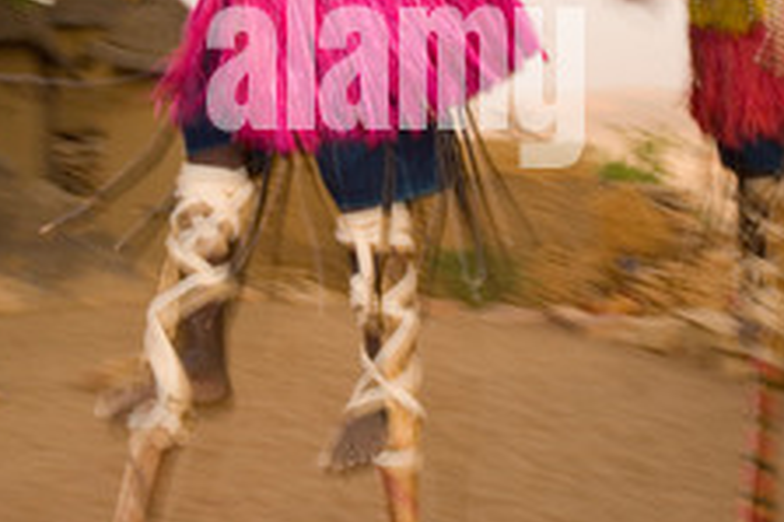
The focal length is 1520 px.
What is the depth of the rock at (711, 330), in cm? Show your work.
Edges: (683, 332), (741, 332)
True span ~ 32.7 cm
Apparent span = 741 - 683 = 58 px
Depth = focal length * true span / apparent span = 1520 * 32.7 / 58 = 857.0 cm
